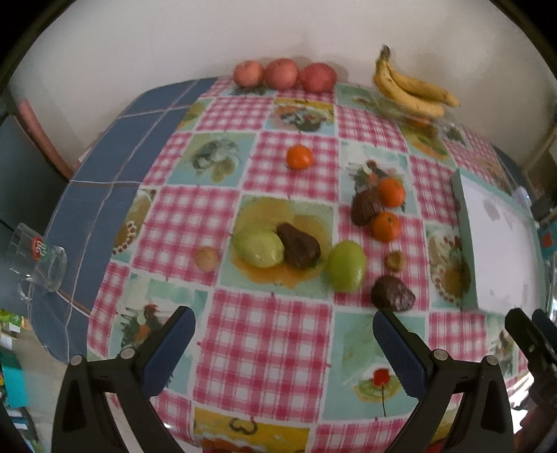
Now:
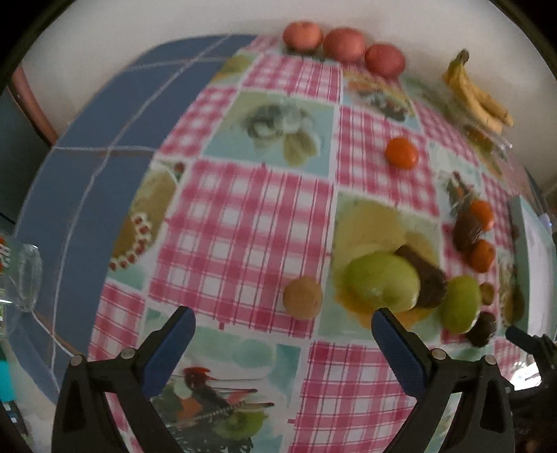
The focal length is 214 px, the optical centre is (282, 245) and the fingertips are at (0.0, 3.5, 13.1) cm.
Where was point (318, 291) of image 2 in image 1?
[220, 257]
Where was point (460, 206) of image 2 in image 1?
[370, 189]
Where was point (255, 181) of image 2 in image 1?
[192, 195]
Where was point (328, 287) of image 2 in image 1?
[228, 254]
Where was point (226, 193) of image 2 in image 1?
[176, 205]
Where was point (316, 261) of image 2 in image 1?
[221, 239]
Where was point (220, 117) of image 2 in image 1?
[179, 156]
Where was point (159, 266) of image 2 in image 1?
[139, 249]
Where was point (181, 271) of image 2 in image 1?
[149, 251]
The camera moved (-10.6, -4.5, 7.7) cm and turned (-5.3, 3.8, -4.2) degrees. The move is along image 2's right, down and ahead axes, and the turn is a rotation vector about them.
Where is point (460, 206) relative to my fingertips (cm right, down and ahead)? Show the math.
Match in image 1: (370, 189)
Lens distortion: too large to triangulate
Estimated depth: about 18.5 cm
Right of the camera: about 21.1 cm
Down from the camera: about -4.6 cm
Offset = (right, down, depth) - fingertips = (21.1, -4.6, 18.5) - (0.0, 3.5, 13.1) = (21.1, -8.1, 5.4) cm
Between the fingers? no
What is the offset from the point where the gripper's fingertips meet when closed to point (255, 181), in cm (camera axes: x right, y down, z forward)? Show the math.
Match in image 1: (192, 195)
Lens distortion: too large to triangulate
Estimated depth: about 16.5 cm
Right of the camera: about -2.1 cm
Down from the camera: about -5.1 cm
Offset = (right, down, depth) - fingertips = (-2.1, -5.1, 16.5) - (0.0, 3.5, 13.1) = (-2.1, -8.6, 3.4) cm
Between the fingers? no
